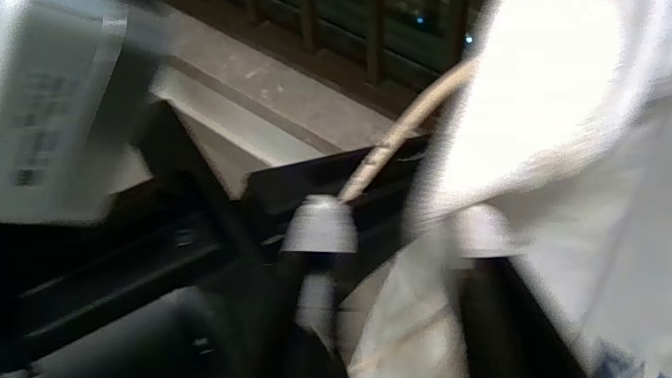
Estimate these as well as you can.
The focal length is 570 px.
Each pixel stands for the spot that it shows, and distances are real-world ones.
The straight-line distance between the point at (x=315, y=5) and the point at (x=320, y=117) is 16.9 centimeters.
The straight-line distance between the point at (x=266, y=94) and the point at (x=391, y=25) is 26.9 centimeters.
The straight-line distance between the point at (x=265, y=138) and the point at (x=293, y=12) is 26.6 centimeters.
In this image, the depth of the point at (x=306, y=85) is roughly 98.3 centimeters.
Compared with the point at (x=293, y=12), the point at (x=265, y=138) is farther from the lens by 17.6 centimeters.
